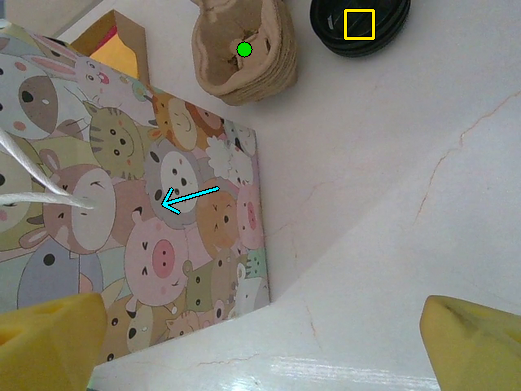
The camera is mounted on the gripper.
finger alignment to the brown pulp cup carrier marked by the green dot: Left: 21 mm, up: 58 mm
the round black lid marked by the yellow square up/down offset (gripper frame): Up: 82 mm
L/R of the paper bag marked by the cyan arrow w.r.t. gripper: Left
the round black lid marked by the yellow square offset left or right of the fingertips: Right: 94 mm
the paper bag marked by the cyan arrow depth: 224 mm
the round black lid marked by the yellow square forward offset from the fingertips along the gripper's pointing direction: 286 mm
